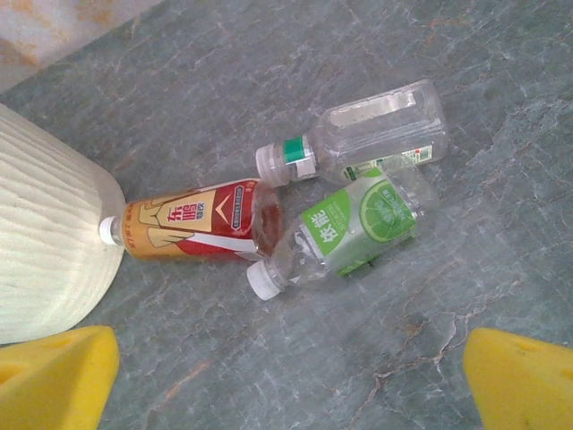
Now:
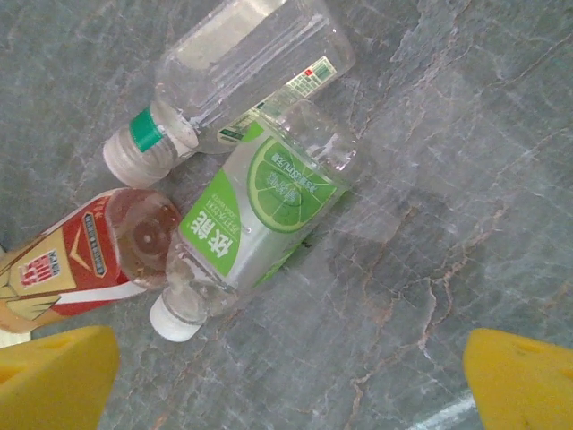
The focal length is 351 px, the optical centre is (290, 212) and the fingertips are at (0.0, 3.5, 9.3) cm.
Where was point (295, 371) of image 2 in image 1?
[331, 355]
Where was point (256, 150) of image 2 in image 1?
[373, 184]
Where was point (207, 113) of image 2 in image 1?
[345, 152]
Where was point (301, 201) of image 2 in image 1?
[393, 223]
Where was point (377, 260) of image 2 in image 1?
[420, 290]
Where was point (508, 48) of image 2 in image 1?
[544, 181]
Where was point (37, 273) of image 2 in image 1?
[183, 214]
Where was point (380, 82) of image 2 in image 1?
[455, 175]
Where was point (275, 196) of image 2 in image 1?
[377, 215]
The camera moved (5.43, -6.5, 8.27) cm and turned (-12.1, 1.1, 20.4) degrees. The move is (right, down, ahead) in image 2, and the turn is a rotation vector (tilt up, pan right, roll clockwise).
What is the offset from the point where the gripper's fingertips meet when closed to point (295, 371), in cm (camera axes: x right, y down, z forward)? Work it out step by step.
Match in image 1: (331, 355)
Lens distortion: small
With the camera's turn undone = (331, 355) rotated by (12.1, -1.1, -20.4) degrees = (354, 255)
Disparity in y = 255 - 371 = -116 px
Pixels from centre = 255 - 212 = 43 px
Depth = (focal length × move down - pixels from centre × move ahead) / disparity = (351 × (-6.5) - 43 × 8.27) / (-116) = (-2281.5 - 355.61) / (-116) = -2637.11 / (-116) = 22.7 cm
Right of the camera = (x - centre x) × depth / focal length = (295 - 290) × 22.7 / 351 = 0.3 cm
Down from the camera = (y - centre y) × depth / focal length = (371 - 212) × 22.7 / 351 = 10.3 cm
Offset = (right, down, depth) - fingertips = (0.3, 10.3, 22.7) - (0.0, 3.5, 9.3) = (0.3, 6.8, 13.4) cm
If I closed now, would that point be between the fingertips? no
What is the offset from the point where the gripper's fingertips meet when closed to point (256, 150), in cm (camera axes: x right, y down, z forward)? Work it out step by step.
Match in image 1: (373, 184)
Lens distortion: small
With the camera's turn undone = (373, 184) rotated by (12.1, -1.1, -20.4) degrees = (341, 81)
Disparity in x = 341 - 256 = 85 px
Pixels from centre = 341 - 290 = 51 px
Depth = (focal length × move right - pixels from centre × move ahead) / disparity = (351 × 5.43 - 51 × 8.27) / 85 = (1905.93 - 421.77) / 85 = 1484.16 / 85 = 17.5 cm
Right of the camera = (x - centre x) × depth / focal length = (256 - 290) × 17.5 / 351 = -1.7 cm
Down from the camera = (y - centre y) × depth / focal length = (150 - 212) × 17.5 / 351 = -3.1 cm
Offset = (right, down, depth) - fingertips = (-1.7, -3.1, 17.5) - (0.0, 3.5, 9.3) = (-1.7, -6.6, 8.2) cm
If I closed now, would that point be between the fingertips? no
